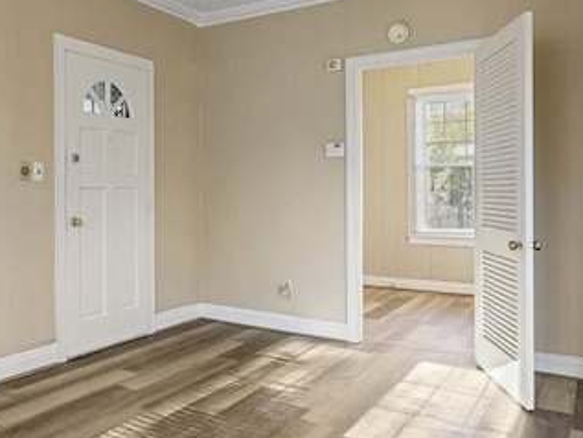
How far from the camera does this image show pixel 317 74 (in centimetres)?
462

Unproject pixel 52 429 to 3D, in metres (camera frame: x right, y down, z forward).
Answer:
(-1.17, 1.03, 2.59)

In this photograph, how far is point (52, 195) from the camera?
3.51 m

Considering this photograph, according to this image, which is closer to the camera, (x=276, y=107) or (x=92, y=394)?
(x=92, y=394)

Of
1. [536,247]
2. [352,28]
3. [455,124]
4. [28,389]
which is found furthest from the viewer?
[455,124]

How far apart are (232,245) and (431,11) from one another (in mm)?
2383

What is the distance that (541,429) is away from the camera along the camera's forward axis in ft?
9.97

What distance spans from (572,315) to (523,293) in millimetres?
849

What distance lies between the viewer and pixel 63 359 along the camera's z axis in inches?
142

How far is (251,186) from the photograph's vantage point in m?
4.91

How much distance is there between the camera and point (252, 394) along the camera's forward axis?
3252 mm

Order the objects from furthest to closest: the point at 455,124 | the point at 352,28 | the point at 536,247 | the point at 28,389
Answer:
the point at 455,124 → the point at 352,28 → the point at 536,247 → the point at 28,389

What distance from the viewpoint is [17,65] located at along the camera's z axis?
128 inches

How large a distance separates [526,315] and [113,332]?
2698 mm

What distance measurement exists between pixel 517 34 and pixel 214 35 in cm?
262

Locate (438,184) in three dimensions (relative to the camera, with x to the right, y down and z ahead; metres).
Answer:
(1.68, -0.41, 7.17)

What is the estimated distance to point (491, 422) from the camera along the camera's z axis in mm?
3103

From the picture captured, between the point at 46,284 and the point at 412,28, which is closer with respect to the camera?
the point at 46,284

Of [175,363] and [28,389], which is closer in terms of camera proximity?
[28,389]

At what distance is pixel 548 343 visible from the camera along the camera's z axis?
13.1 ft

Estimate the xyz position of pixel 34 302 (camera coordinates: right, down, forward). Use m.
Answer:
(-1.66, 0.54, 3.40)

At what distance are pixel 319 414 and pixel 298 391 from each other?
36cm

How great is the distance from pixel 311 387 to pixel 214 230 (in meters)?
2.03
